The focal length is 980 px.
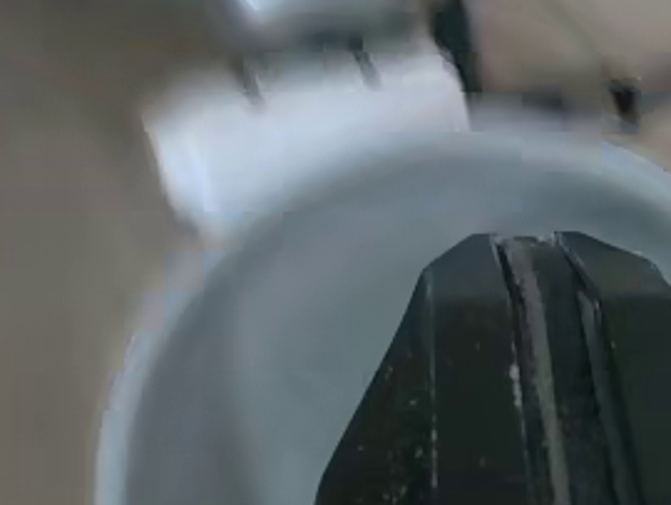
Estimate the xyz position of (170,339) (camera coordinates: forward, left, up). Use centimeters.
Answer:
(9.7, 1.6, -0.8)

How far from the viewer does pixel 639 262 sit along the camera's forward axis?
0.078 m

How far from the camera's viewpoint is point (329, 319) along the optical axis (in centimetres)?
10.5

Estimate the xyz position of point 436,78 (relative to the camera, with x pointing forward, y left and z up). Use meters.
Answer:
(0.148, -0.016, 0.027)

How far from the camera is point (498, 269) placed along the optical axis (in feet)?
0.255

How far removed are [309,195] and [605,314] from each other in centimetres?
4.2

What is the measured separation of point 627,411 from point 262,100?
0.326 ft

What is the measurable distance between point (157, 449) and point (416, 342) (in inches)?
1.40

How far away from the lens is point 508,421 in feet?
0.208

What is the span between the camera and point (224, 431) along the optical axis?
3.91 inches

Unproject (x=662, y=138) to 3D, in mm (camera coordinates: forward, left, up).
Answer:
(257, -90, 31)

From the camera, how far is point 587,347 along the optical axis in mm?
70

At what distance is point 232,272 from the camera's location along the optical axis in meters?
0.101

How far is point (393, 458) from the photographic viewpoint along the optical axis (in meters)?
0.064

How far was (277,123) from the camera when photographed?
14.3cm

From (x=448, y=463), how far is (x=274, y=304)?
0.146ft
